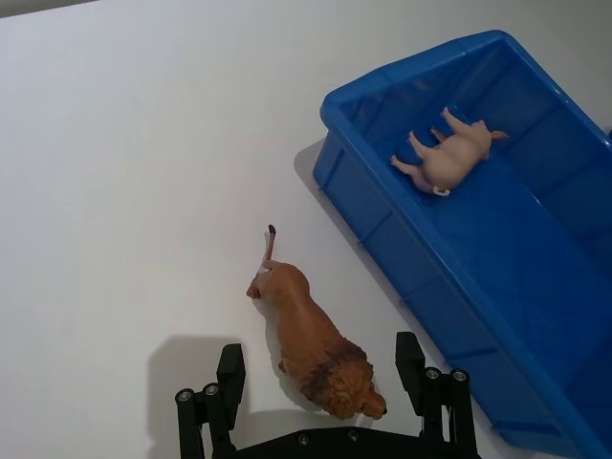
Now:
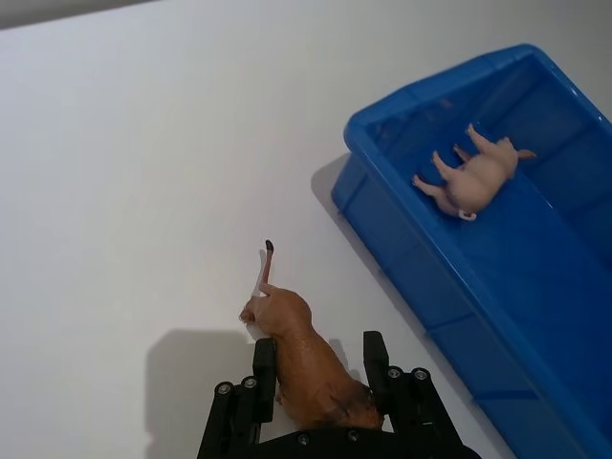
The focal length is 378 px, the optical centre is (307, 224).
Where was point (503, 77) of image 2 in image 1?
[475, 62]
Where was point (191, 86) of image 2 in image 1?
[179, 71]
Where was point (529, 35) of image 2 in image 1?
[507, 24]
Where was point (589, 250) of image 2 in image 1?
[558, 225]
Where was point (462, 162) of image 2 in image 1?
[438, 142]
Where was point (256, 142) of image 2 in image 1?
[242, 124]
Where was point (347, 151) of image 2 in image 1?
[326, 131]
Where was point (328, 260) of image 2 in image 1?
[310, 234]
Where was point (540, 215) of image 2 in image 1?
[513, 193]
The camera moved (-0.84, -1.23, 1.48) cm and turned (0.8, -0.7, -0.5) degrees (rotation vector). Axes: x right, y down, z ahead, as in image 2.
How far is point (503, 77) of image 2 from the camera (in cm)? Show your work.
Same point in image 1: (475, 62)
Lens distortion: small
Without the rotation = (475, 62) rotated by (-0.8, 0.7, 0.5) degrees = (481, 69)
Parallax in x = 481 - 503 = -22 px
Pixels from centre = 481 - 307 = 174 px
Depth = (focal length × move right - pixels from centre × move ahead) / parallax = (378 × (-0.84) - 174 × 1.48) / (-22) = (-317.52 - 257.52) / (-22) = -575.04 / (-22) = 26.1 cm
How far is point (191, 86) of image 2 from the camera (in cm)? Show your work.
Same point in image 1: (179, 71)
Lens distortion: small
Without the rotation = (179, 71) rotated by (-0.8, 0.7, 0.5) degrees = (186, 77)
Parallax in y = 77 - 86 = -9 px, too small to triangulate
Depth by eye ≈ 26.3 cm
